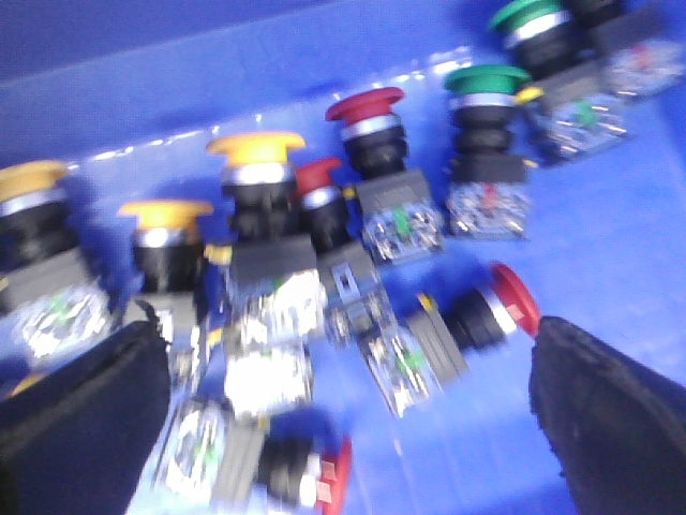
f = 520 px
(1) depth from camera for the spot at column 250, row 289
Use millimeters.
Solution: 193 millimeters
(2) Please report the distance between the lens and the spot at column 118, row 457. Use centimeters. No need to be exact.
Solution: 8 centimeters
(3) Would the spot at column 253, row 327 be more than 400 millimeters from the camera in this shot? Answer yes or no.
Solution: No
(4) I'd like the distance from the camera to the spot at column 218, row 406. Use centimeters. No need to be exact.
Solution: 22 centimeters
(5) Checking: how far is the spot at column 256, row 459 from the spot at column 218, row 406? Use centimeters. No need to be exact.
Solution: 3 centimeters
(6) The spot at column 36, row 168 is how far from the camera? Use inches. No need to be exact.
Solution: 8 inches
